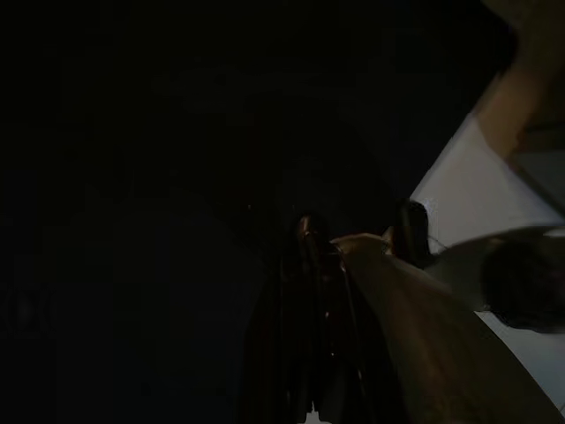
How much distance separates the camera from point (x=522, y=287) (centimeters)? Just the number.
31.6
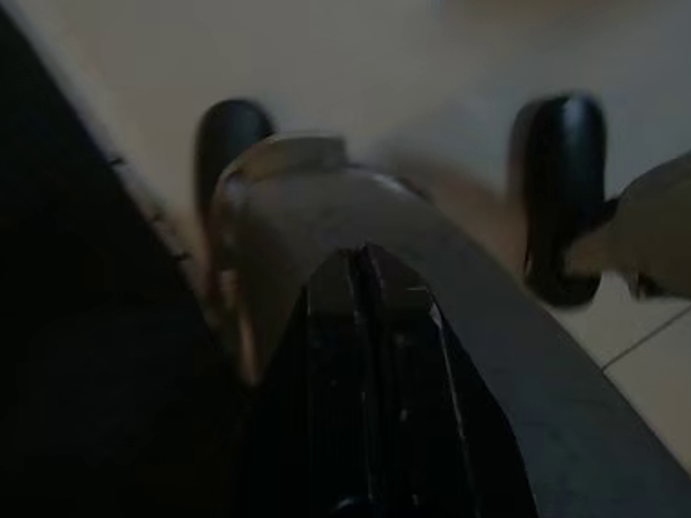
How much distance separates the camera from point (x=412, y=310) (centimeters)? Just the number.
8.8
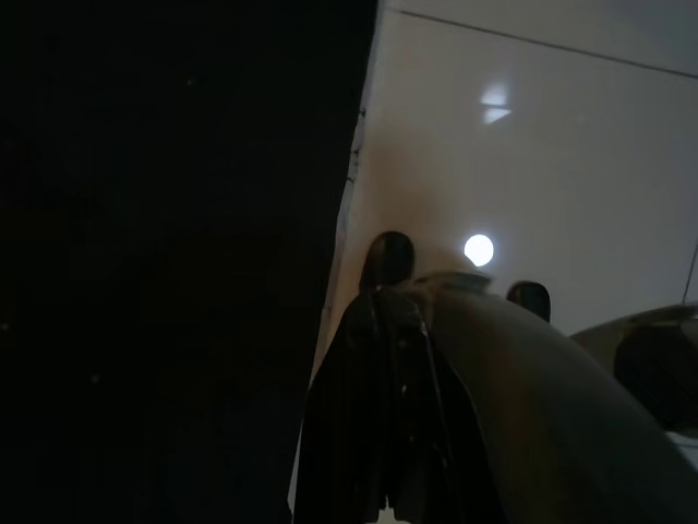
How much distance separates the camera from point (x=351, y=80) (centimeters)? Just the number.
58.9
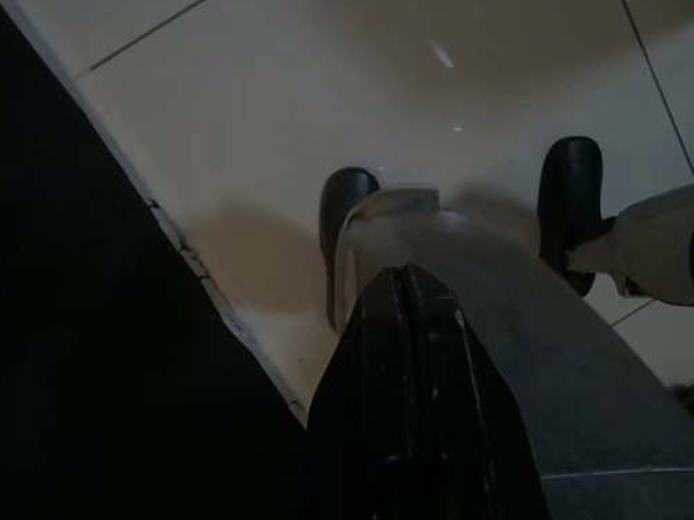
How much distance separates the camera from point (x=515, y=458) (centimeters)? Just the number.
6.7
